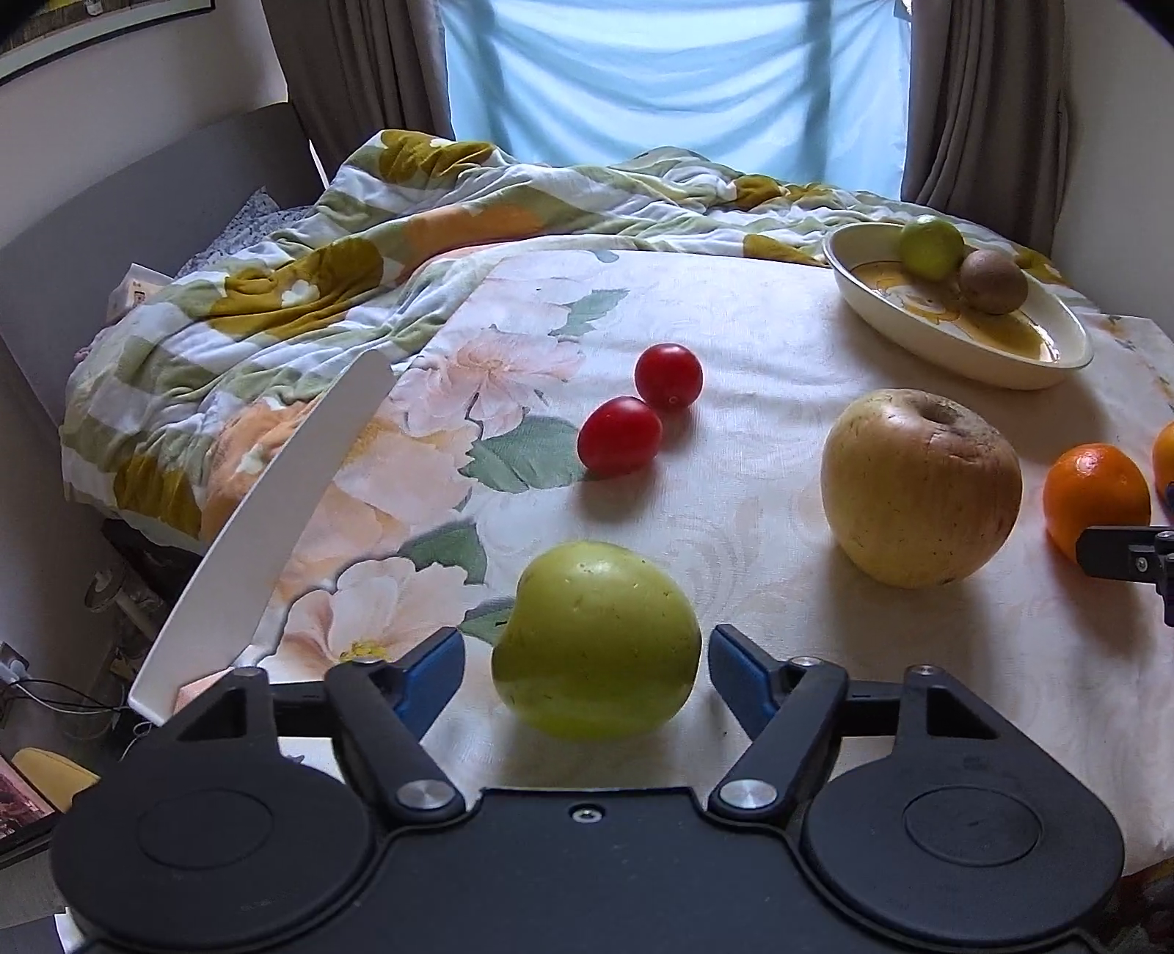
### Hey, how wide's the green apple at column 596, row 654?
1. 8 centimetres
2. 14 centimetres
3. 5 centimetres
3

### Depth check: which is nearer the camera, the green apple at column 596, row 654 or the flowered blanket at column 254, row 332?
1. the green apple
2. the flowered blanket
1

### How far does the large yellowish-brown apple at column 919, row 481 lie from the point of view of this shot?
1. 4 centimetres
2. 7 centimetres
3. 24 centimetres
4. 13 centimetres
4

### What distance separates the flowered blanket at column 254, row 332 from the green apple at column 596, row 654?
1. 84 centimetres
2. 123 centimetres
1

